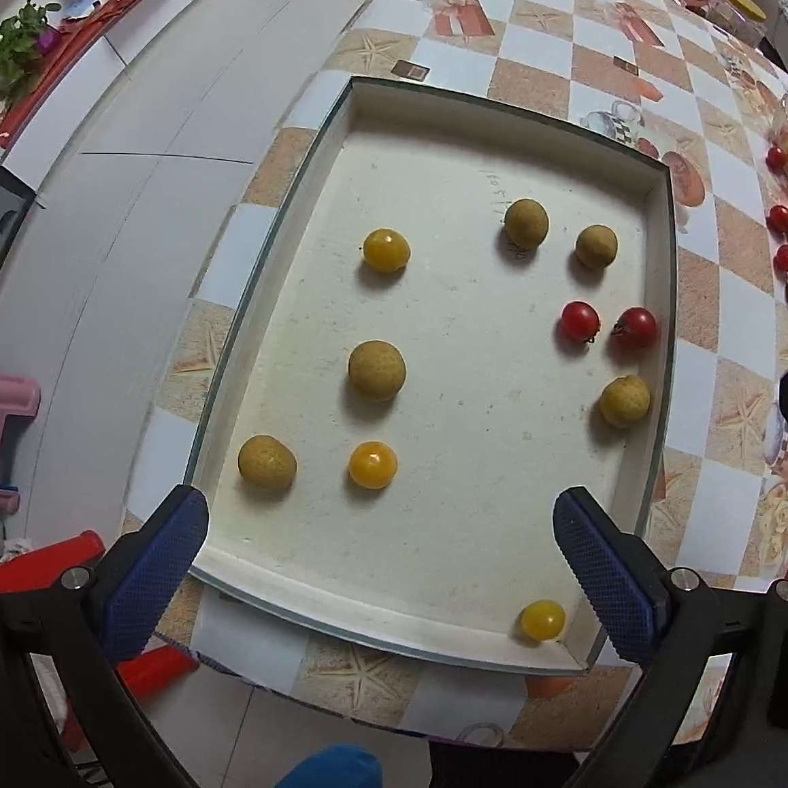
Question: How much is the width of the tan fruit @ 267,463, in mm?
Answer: 27 mm

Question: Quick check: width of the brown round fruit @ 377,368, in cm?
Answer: 2.6 cm

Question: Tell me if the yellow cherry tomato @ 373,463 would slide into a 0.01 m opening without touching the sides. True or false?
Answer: false

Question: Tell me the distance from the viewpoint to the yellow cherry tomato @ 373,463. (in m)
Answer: 0.184 m

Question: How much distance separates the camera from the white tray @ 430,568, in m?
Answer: 0.189 m

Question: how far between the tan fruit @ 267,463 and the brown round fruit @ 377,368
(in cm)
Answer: 6.5 cm

